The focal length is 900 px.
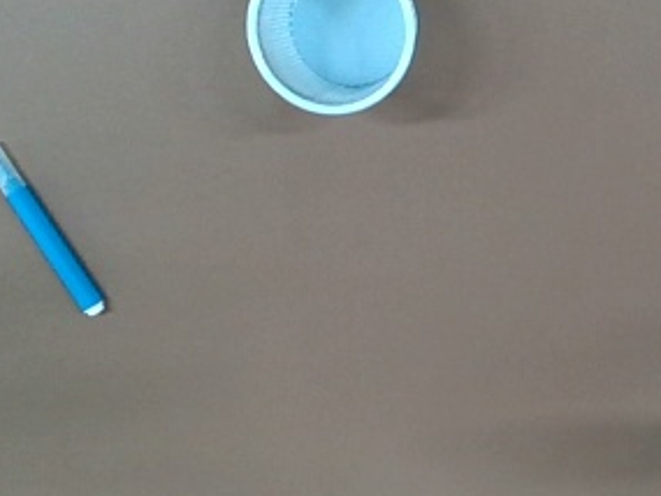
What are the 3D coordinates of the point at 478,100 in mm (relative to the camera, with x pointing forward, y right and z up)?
(575, 96, 95)

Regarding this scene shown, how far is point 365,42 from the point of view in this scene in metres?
0.571

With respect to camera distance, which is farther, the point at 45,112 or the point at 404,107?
the point at 45,112

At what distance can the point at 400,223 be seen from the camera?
606 mm

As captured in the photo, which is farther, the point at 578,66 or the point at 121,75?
the point at 121,75

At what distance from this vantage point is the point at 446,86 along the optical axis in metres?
0.576

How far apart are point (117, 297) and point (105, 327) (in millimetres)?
25

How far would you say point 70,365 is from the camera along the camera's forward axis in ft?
2.209

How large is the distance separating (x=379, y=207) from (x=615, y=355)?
0.194m

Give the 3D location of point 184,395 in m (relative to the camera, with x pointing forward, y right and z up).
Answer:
(0.666, -0.103, -0.106)

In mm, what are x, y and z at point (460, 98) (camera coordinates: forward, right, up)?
(577, 84, 97)

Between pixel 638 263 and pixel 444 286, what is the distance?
133 mm

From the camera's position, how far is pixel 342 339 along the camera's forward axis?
0.635 meters

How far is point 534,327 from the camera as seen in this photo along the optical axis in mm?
610

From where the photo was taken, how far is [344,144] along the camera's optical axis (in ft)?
1.959

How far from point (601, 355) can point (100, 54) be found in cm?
39.1

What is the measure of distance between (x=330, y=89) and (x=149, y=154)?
0.459 feet

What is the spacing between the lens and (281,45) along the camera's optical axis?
537mm

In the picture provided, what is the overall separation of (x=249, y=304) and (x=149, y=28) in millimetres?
194

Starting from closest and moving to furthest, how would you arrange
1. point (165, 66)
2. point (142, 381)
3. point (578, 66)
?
point (578, 66) < point (165, 66) < point (142, 381)

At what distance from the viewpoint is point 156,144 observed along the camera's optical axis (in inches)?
24.34

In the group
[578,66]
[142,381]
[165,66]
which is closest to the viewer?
[578,66]
